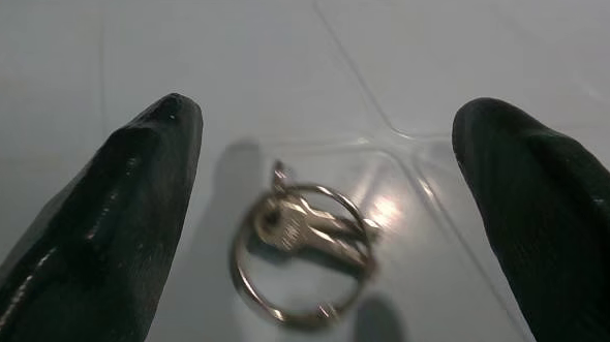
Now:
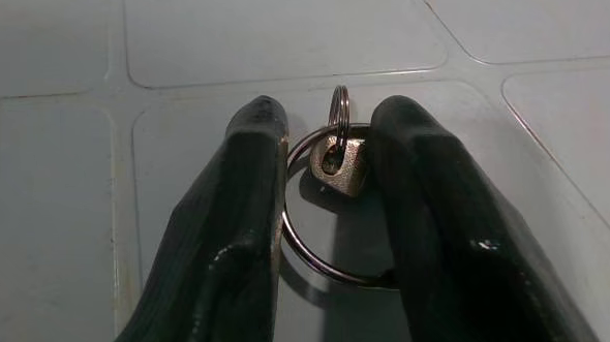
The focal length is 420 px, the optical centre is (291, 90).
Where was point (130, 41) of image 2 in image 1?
[108, 111]
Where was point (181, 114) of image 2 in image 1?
hidden
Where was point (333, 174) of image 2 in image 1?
[268, 232]
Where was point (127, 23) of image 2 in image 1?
[106, 94]
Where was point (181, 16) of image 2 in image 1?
[152, 88]
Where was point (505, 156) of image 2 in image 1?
[410, 216]
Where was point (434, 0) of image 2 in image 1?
[367, 78]
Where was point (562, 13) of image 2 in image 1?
[471, 92]
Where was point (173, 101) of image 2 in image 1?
hidden
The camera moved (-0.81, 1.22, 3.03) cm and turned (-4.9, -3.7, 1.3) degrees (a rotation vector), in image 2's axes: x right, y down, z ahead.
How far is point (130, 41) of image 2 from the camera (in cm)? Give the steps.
In image 1: (108, 111)
Lens distortion: small
Corrected for the turn = (108, 111) rotated by (4.9, 3.7, -1.3) degrees = (140, 79)
Shift in y = 79 - 41 = 38 px
Pixels from centre = 79 - 90 = -11 px
Depth = (focal length * move down - pixels from centre * move ahead) / shift = (420 * 1.22 - (-11) * 3.03) / 38 = (512.4 - (-33.33)) / 38 = 545.73 / 38 = 14.4 cm
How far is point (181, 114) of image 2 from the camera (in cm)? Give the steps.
In image 1: hidden, so can't triangulate
Depth by eye ~ 12.3 cm
